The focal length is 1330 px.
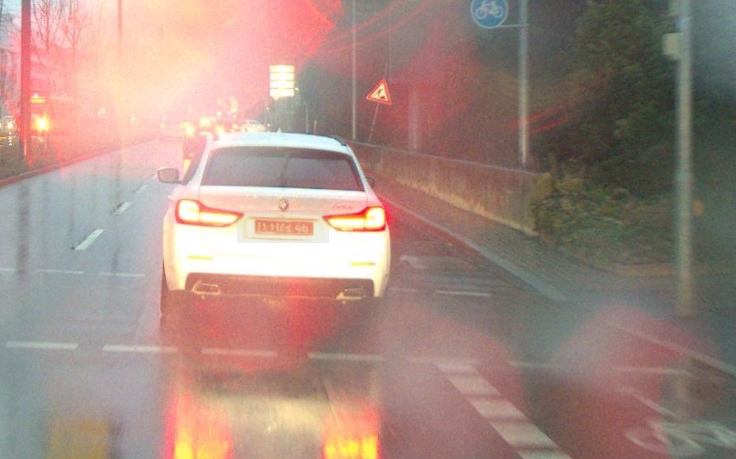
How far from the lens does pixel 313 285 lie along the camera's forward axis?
971cm

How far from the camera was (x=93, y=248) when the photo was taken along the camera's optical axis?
953 cm

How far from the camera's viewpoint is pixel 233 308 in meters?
9.74

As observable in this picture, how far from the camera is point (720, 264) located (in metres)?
15.0

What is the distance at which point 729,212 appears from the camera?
54.9 feet

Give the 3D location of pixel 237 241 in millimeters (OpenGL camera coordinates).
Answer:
(-949, -86, -9684)

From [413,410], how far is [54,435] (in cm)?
2409

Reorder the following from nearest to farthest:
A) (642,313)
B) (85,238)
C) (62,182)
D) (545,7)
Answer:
(85,238), (642,313), (545,7), (62,182)

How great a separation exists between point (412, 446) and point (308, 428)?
76cm

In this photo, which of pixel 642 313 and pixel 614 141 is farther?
pixel 614 141

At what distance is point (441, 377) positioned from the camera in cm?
970

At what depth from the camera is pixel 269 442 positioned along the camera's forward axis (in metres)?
9.64

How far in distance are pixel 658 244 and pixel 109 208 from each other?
7932mm

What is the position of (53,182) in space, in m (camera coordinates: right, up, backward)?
(-7.68, 1.07, -32.03)

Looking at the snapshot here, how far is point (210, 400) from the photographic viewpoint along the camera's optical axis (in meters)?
9.57

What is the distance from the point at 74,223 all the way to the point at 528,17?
13938mm

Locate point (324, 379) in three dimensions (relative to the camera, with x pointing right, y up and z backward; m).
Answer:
(-0.32, -1.02, -9.68)

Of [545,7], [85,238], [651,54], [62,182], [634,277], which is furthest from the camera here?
[62,182]

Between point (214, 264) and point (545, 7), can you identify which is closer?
point (214, 264)

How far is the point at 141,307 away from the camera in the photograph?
376 inches

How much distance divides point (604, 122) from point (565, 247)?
2.37 m

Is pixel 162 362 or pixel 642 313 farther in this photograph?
pixel 642 313

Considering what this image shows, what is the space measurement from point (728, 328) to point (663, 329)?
52cm
